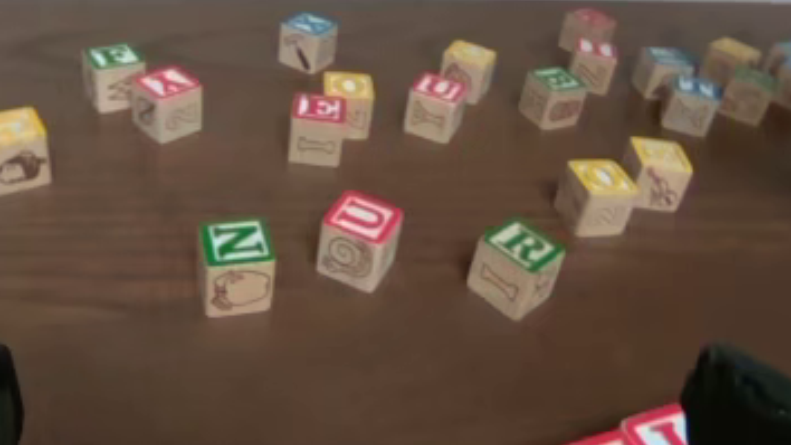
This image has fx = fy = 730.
The camera is separated from the cube @ (517, 258) by 32.4 centimeters.
The physical width of the cube @ (517, 258) comes out to 4.0 centimeters.
The direct distance between the block @ (12, 137) and the cube @ (517, 258) works out to 24.8 centimeters.
